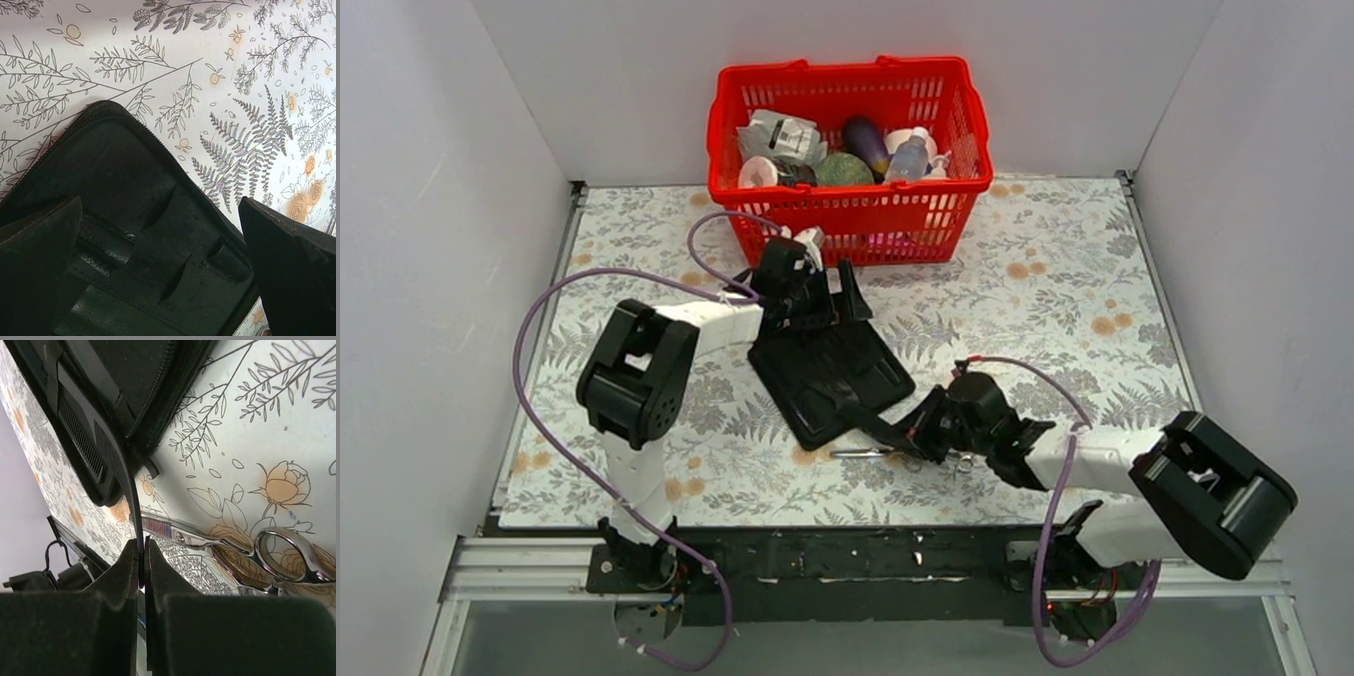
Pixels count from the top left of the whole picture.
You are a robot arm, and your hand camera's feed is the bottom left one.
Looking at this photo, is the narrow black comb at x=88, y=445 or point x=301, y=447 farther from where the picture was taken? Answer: the narrow black comb at x=88, y=445
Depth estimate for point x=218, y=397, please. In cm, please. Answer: 11.1 centimeters
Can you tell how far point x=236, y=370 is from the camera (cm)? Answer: 9.9 centimeters
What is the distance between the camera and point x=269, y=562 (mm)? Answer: 125 millimeters
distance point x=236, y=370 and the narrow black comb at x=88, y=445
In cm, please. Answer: 13.2 centimeters
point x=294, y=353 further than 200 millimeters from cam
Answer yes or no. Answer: no
